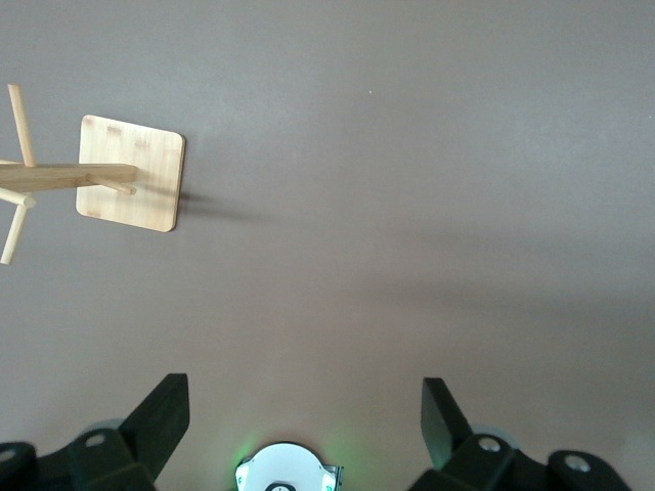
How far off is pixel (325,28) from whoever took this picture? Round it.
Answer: 59 cm
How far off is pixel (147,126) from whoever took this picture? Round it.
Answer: 63 cm
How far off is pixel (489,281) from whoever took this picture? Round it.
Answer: 67 cm
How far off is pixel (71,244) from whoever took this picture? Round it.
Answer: 67 cm
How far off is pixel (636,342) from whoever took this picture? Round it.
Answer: 69 cm
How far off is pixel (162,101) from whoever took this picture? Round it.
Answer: 62 cm
